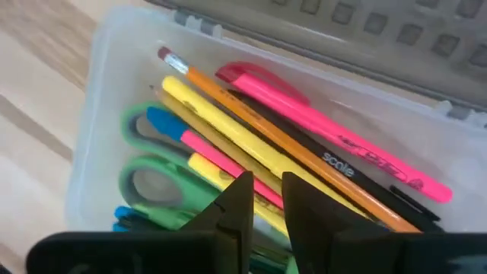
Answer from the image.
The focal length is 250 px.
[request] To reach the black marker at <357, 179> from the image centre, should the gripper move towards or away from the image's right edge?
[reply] Towards
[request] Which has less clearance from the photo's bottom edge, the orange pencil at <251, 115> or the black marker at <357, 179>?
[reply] The black marker
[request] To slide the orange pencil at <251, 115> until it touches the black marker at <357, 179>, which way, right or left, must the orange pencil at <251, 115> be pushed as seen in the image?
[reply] Right
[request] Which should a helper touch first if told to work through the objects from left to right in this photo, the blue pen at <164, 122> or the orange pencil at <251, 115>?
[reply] The blue pen
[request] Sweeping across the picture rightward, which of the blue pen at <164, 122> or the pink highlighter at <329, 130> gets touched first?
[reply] The blue pen
